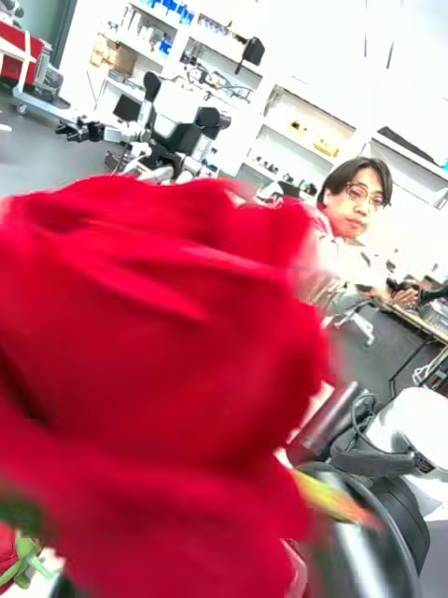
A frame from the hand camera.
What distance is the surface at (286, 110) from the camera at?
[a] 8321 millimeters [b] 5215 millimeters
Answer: [b] 5215 millimeters
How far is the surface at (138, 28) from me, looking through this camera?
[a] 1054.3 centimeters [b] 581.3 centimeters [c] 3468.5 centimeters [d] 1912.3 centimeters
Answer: [b] 581.3 centimeters
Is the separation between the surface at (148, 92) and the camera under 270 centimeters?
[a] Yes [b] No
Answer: [a] Yes
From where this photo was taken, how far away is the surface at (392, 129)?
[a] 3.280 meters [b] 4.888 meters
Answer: [b] 4.888 meters
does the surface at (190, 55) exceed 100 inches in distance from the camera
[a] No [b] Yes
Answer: [b] Yes
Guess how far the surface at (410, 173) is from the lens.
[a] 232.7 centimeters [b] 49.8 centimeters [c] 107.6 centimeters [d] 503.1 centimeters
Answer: [d] 503.1 centimeters
